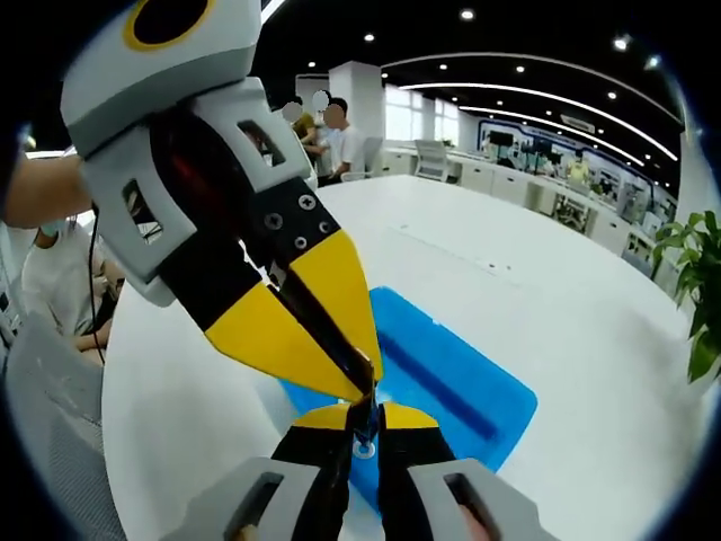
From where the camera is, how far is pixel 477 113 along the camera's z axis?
14.284ft

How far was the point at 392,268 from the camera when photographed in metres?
0.355

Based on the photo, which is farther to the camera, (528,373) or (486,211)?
(486,211)

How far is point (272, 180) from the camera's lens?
0.211 feet

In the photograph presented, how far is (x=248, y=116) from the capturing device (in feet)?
0.201

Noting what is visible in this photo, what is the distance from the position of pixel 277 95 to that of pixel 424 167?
5.956ft

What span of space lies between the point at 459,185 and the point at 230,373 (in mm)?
2674

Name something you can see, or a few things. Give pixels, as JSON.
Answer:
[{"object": "thin dark tweezers", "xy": [364, 432]}]

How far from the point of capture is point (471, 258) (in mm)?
381

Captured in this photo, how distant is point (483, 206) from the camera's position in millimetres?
656

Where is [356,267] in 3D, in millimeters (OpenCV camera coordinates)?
(-2, -5, 72)

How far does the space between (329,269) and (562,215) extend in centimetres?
471.1

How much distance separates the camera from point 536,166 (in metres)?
3.173

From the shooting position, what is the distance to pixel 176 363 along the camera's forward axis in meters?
0.200

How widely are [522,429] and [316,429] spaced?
126 millimetres

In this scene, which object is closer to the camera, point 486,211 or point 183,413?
point 183,413

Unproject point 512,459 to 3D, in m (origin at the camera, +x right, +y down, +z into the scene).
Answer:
(0.120, 0.141, 0.126)

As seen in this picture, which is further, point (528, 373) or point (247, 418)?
point (528, 373)
